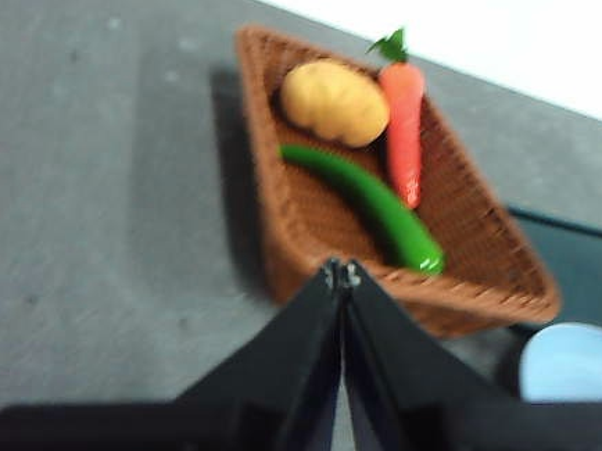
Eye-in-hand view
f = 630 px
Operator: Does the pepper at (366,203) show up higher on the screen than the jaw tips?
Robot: yes
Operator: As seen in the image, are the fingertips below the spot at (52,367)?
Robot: no
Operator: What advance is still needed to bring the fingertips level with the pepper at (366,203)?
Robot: 28.5 cm
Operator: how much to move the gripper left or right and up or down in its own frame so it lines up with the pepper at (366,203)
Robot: 1.7 cm to the right, then 11.4 cm down
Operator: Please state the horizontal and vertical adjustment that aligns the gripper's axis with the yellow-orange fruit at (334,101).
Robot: 0.6 cm to the left, then 6.4 cm down
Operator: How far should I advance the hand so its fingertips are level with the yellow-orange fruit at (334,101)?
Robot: 36.4 cm
